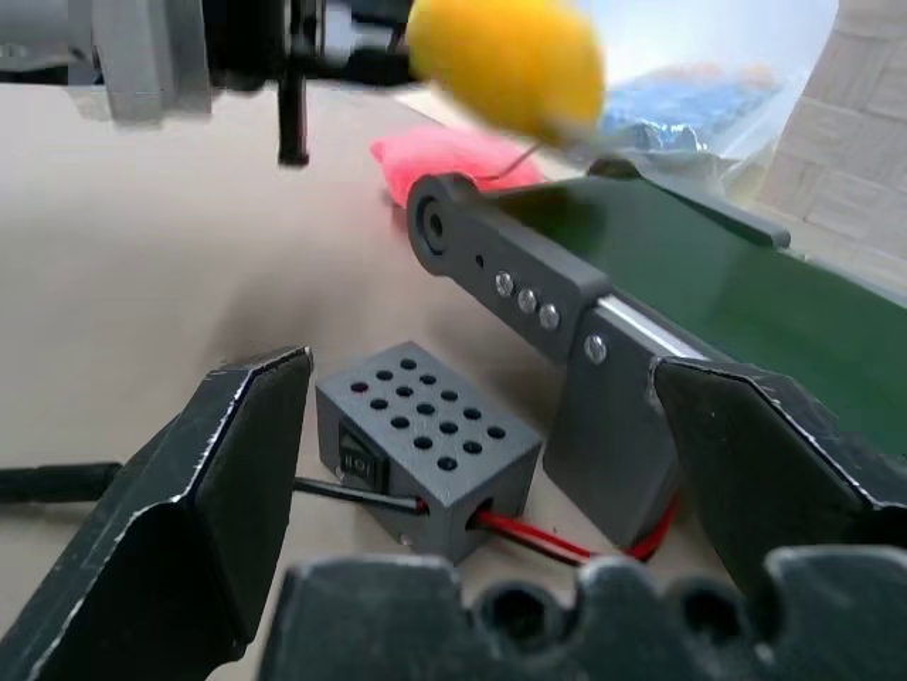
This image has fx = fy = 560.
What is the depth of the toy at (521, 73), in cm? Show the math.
True size ≈ 6.9 cm
Opposite edges: (415, 73), (605, 73)
Apparent size = 605 − 415 = 190 px
Distance = focal length × true size ÷ apparent size = 560 × 6.9 ÷ 190 = 20.3 cm
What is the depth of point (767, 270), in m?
0.210
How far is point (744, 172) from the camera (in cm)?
42.5
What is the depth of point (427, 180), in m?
0.221
